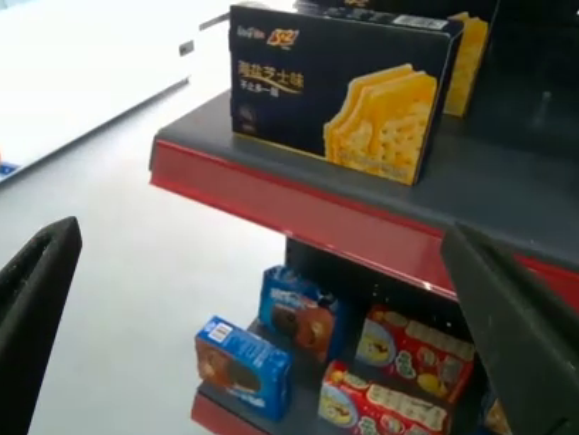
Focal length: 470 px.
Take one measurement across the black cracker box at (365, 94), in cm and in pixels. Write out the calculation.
Physical size ~ 15.3 cm
Edges: (232, 79), (441, 103)
Apparent size = sqrt((441 - 232)**2 + (103 - 79)**2) = 210 px
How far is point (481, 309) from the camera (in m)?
0.109
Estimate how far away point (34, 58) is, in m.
1.830
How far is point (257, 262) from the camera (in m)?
1.508
